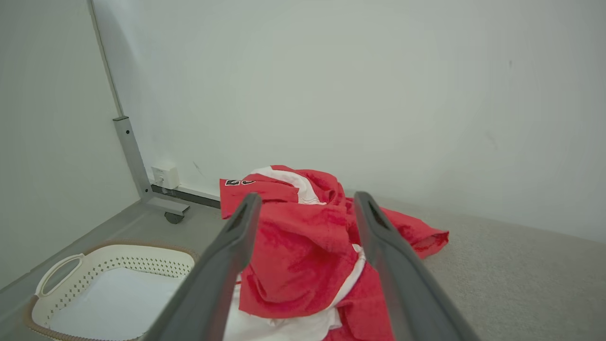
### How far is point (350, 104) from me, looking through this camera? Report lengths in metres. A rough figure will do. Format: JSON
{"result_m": 0.60}

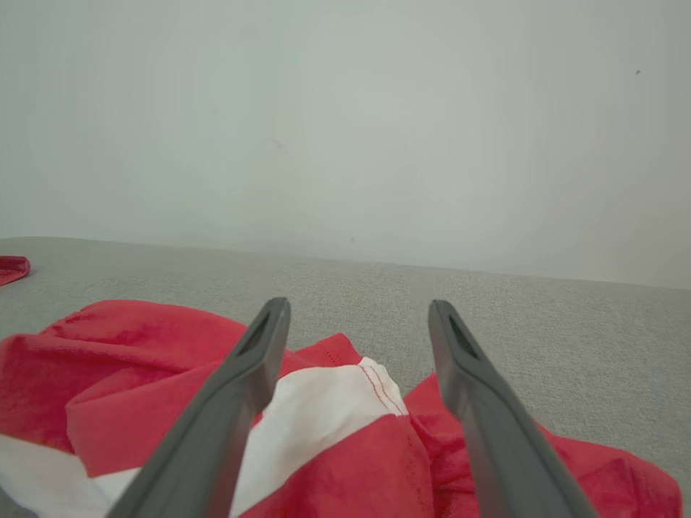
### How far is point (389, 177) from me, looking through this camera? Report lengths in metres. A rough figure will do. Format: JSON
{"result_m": 0.60}

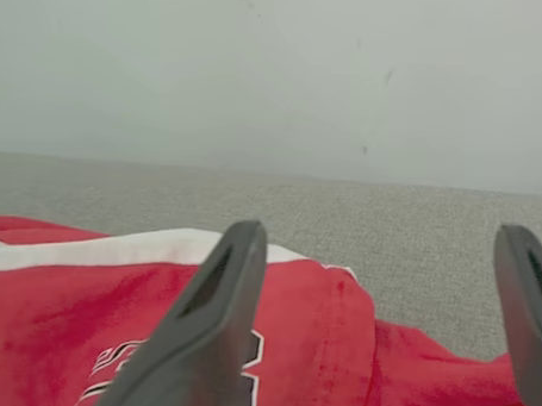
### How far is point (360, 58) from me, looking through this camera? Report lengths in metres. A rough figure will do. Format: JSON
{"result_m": 0.62}

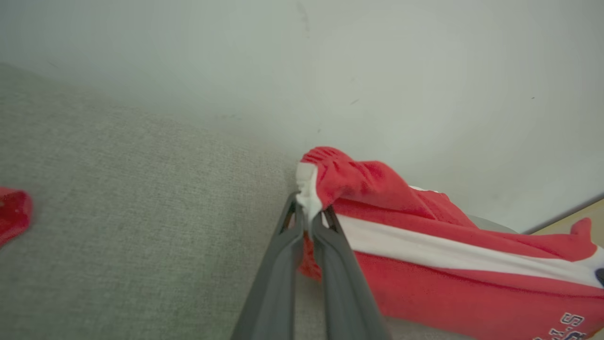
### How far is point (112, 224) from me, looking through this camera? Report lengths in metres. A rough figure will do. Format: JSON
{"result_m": 0.11}

